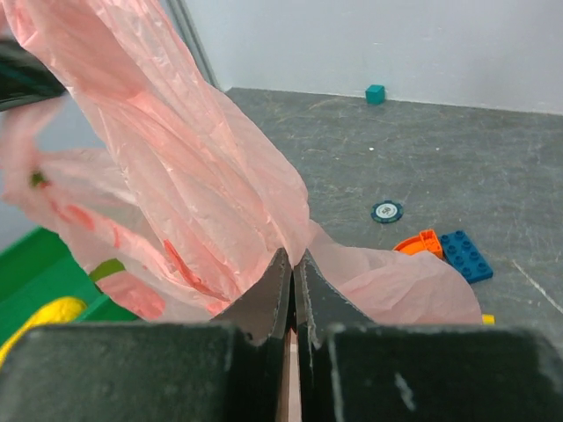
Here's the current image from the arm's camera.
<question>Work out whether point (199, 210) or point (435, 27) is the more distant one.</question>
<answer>Point (435, 27).</answer>
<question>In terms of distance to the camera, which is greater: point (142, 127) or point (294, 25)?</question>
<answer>Point (294, 25).</answer>
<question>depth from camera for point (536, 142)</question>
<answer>49.6 centimeters.</answer>
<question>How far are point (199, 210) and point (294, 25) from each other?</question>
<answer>67.7 centimeters.</answer>
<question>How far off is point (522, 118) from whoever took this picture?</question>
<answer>54.1 centimeters.</answer>
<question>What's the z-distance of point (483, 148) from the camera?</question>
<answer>51.8 centimeters.</answer>
